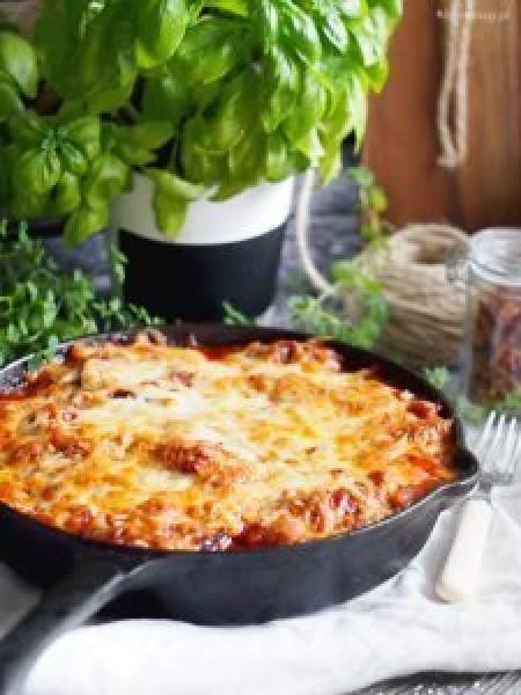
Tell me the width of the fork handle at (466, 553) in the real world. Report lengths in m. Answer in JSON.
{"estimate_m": 0.02}

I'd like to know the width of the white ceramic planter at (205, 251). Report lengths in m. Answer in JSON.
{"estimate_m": 0.11}

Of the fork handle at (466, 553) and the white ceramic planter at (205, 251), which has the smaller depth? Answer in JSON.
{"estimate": "fork handle"}

